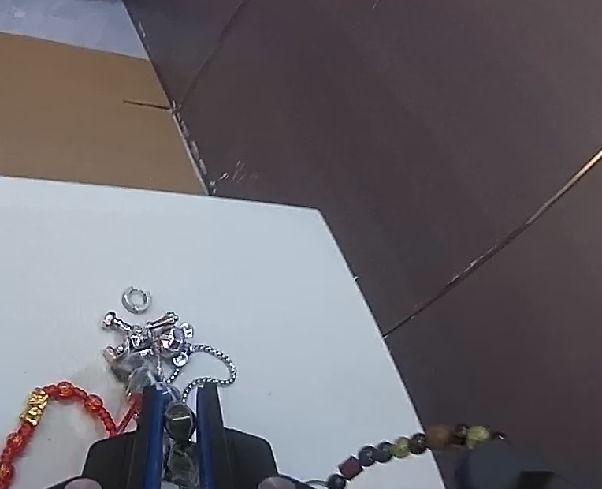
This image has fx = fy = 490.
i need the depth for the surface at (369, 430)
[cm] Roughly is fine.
25
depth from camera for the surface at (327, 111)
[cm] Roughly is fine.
82
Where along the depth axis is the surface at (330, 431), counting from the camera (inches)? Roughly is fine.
9
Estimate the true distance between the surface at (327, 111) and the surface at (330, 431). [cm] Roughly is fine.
67
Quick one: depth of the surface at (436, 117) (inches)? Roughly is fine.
26
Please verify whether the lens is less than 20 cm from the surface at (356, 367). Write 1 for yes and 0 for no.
0
